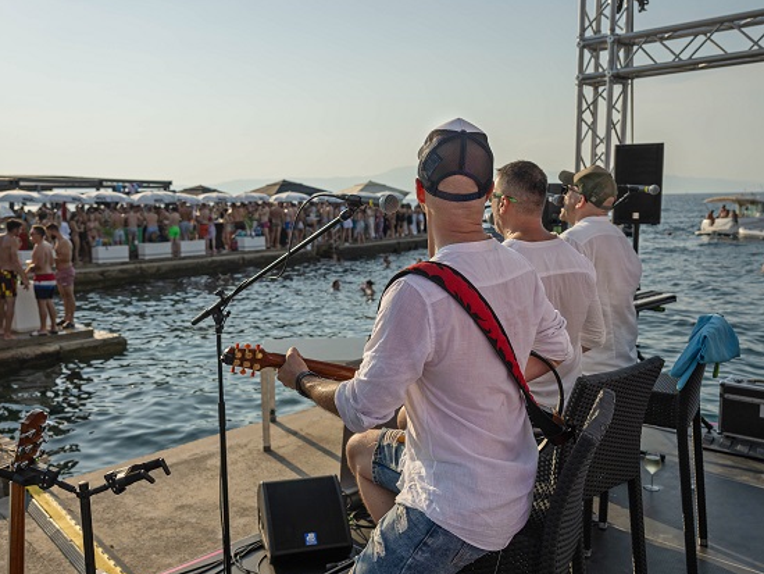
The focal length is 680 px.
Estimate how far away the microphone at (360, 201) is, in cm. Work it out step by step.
Edge pixels: (315, 195), (400, 205)
Real size across the line of sight ≈ 35.8 cm
Size in the image = √((400 - 315)² + (205 - 195)²) = 86 px
Depth = focal length · real size / size in the image = 680 · 35.8 / 86 = 283.1 cm
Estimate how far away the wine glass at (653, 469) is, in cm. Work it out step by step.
Edge pixels: (654, 453), (649, 491)
Real size across the line of sight ≈ 27.2 cm
Size in the image = √((654 - 649)² + (491 - 453)²) = 38 px
Depth = focal length · real size / size in the image = 680 · 27.2 / 38 = 486.7 cm
